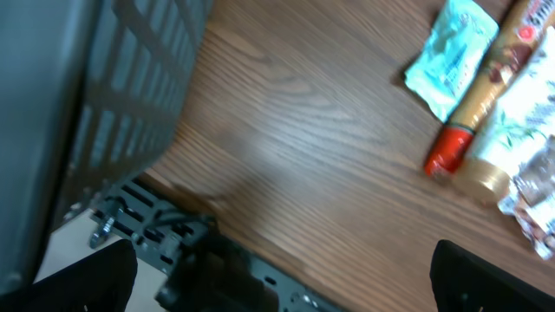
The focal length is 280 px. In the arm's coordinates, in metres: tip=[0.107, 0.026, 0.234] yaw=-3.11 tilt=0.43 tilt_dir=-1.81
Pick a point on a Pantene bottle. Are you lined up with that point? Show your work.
Pantene bottle: at (517, 129)
Where the gripper would land: (253, 176)
Offset right in the image: about 0.279 m
Offset up in the image: about 0.056 m
Image right, in the arm's axes = (cos(yaw), sin(yaw)) = (cos(-3.11), sin(-3.11)) = (-1.000, -0.032)
Image up, in the arm's axes = (-sin(yaw), cos(yaw)) = (0.032, -1.000)
Move = offset right * image right + offset up * image up = 0.279 * (-1.000, -0.032) + 0.056 * (0.032, -1.000) = (-0.277, -0.065) m
Target = tip + move = (0.107, 0.026) + (-0.277, -0.065) = (-0.170, -0.039) m
Length of the move = sqrt((-0.277)^2 + (-0.065)^2) = 0.285 m
Lined up (within 0.02 m)? 0.285 >= 0.02, so no
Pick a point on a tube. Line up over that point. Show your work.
Tube: at (531, 17)
Where the gripper would land: (253, 176)
Offset right in the image: about 0.324 m
Offset up in the image: about 0.190 m
Image right, in the arm's axes = (cos(yaw), sin(yaw)) = (cos(-3.11), sin(-3.11)) = (-1.000, -0.032)
Image up, in the arm's axes = (-sin(yaw), cos(yaw)) = (0.032, -1.000)
Move = offset right * image right + offset up * image up = 0.324 * (-1.000, -0.032) + 0.190 * (0.032, -1.000) = (-0.318, -0.200) m
Target = tip + move = (0.107, 0.026) + (-0.318, -0.200) = (-0.211, -0.174) m
Length of the move = sqrt((-0.318)^2 + (-0.200)^2) = 0.376 m
Lined up before the move (within 0.02 m)? 0.376 >= 0.02, so no
